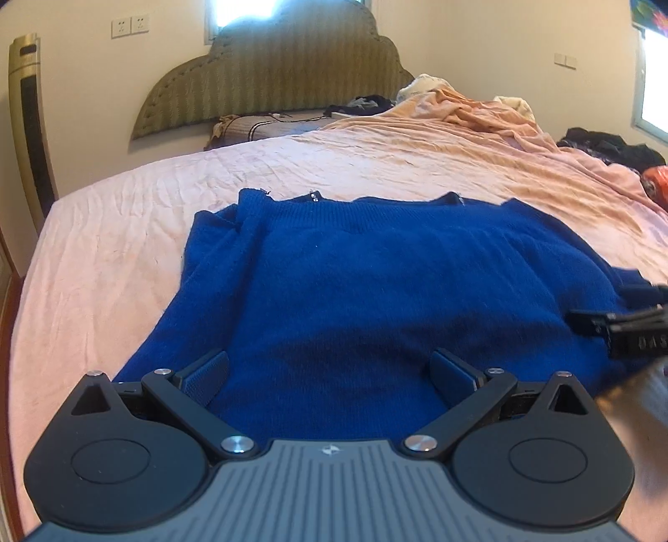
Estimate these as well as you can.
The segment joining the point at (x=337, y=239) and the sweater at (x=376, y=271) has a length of 2 in.
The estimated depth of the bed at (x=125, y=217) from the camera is 12 in.
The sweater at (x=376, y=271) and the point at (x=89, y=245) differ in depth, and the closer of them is the sweater at (x=376, y=271).
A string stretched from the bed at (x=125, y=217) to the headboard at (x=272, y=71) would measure 55 in.
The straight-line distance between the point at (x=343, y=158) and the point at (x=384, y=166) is 3 in.
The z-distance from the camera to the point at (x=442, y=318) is 6 in.
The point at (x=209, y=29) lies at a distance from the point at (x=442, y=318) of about 62 in.
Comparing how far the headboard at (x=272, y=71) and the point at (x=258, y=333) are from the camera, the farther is the headboard at (x=272, y=71).
